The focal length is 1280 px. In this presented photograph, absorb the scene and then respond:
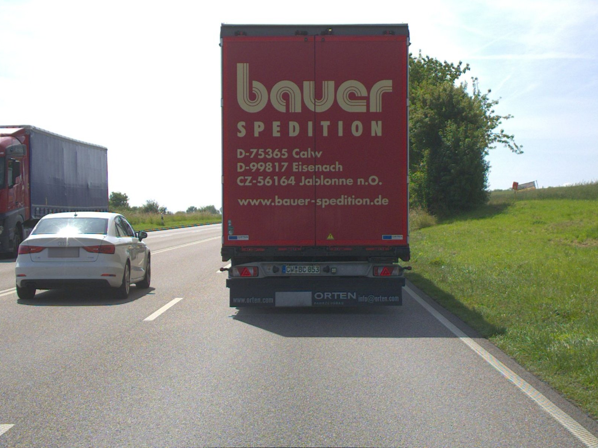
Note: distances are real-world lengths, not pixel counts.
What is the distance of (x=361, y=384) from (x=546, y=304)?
8635 millimetres

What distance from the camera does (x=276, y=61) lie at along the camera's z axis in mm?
16908

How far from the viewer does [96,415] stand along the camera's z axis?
917cm

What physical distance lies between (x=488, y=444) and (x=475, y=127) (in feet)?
182

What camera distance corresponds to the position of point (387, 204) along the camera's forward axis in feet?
55.6

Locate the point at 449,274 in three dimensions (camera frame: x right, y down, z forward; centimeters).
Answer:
(310, 104, 2653)

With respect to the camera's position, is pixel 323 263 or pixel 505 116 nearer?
pixel 323 263

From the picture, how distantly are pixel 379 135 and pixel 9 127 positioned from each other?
2649 centimetres

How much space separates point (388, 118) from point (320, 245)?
190 centimetres

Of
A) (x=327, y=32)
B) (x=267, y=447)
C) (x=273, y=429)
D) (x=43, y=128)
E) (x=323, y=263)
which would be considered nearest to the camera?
(x=267, y=447)

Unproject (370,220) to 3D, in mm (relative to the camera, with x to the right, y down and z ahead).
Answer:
(948, -42, 16946)

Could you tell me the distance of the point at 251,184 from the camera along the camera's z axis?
16969 mm

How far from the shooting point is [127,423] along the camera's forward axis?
8770 millimetres

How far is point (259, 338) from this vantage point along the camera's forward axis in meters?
14.4

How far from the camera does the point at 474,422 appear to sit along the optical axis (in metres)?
8.91

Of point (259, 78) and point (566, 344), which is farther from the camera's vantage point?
point (259, 78)

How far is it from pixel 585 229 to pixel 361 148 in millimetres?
35815

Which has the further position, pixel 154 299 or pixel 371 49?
pixel 154 299

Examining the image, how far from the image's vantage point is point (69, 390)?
34.0ft

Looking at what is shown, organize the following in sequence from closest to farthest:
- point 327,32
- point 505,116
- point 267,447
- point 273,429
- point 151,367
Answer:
point 267,447 < point 273,429 < point 151,367 < point 327,32 < point 505,116

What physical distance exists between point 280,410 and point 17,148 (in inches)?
1212

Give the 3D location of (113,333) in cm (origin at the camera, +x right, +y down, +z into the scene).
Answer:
(-217, 127, 1499)

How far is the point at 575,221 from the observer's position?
5324 centimetres
